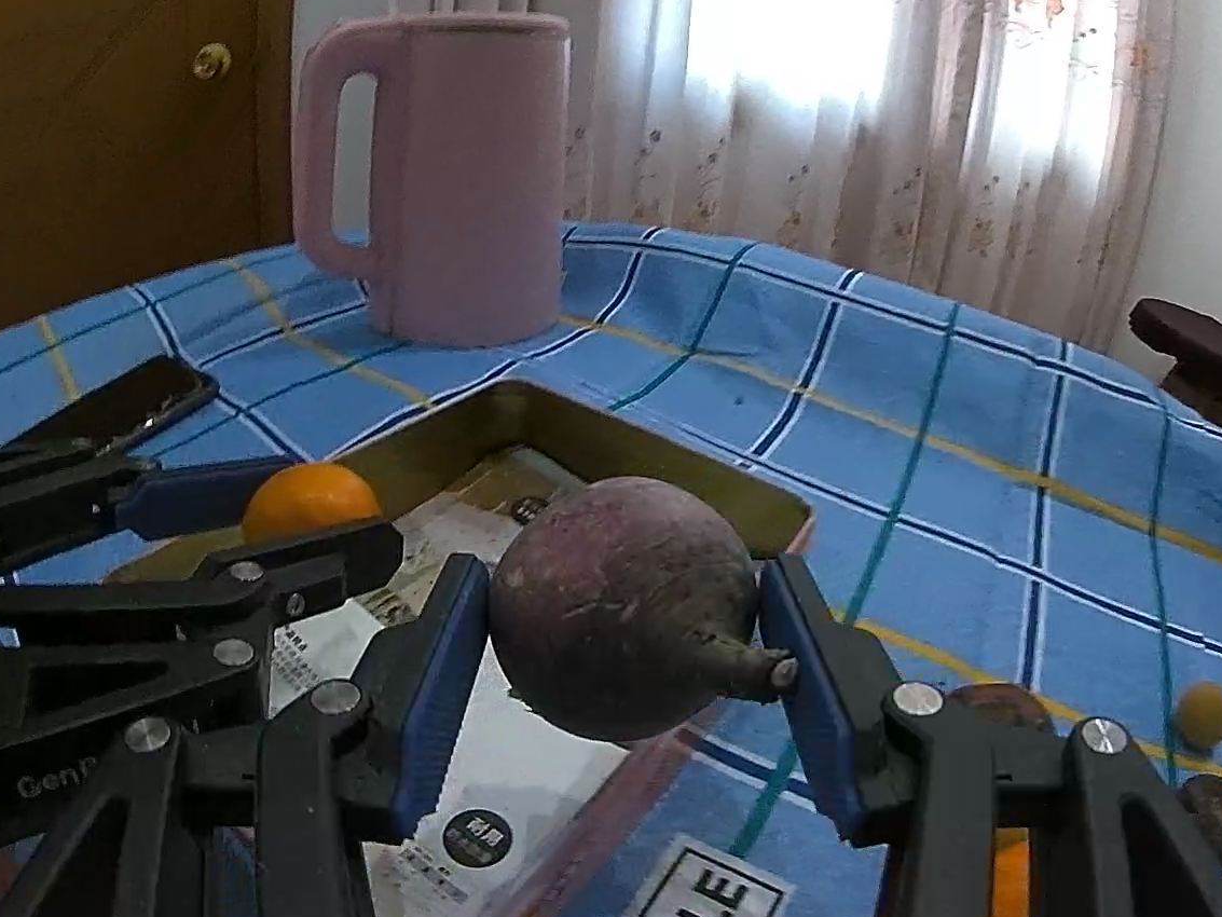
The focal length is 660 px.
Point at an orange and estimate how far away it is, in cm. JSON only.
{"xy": [312, 503], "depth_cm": 15.0}
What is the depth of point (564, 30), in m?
0.373
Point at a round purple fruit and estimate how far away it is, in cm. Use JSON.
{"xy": [619, 611], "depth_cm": 9.9}
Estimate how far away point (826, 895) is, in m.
0.135
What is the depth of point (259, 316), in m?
0.406
